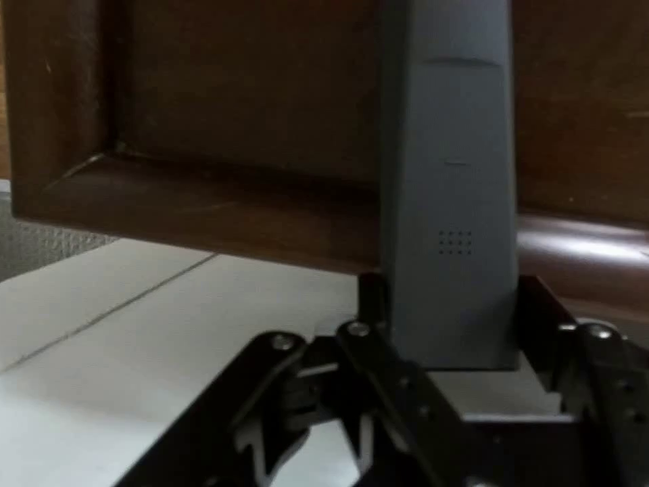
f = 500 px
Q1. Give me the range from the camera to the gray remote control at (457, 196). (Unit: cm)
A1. Approx. 15.8 cm

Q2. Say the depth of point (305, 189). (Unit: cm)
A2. Approx. 22.3 cm

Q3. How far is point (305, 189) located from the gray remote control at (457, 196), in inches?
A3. Approx. 3.3 in

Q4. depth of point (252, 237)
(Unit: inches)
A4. Approx. 8.2 in

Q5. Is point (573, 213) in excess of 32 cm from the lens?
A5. No

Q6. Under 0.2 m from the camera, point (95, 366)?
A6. No

